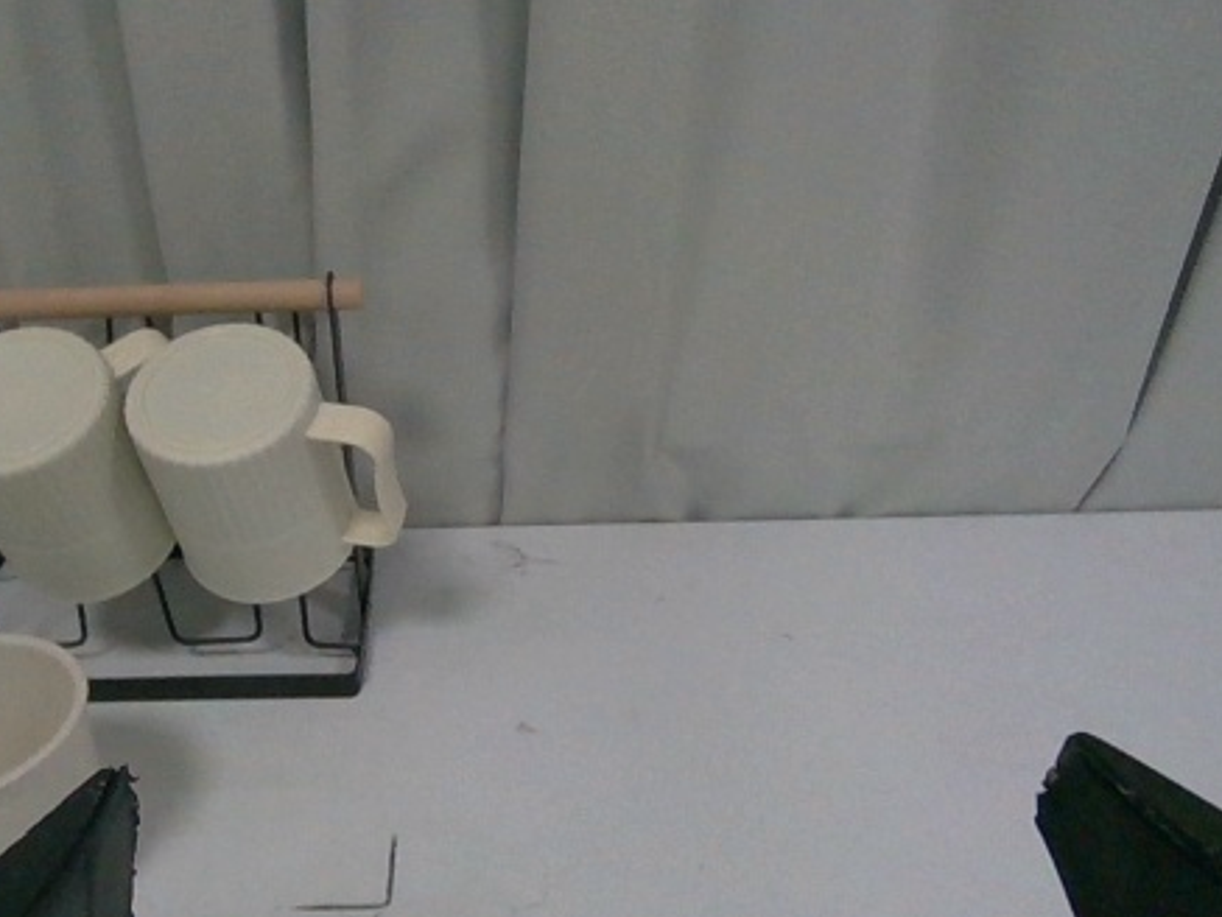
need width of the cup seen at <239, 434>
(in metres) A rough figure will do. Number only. 0.09
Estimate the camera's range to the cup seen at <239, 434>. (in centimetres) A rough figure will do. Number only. 42
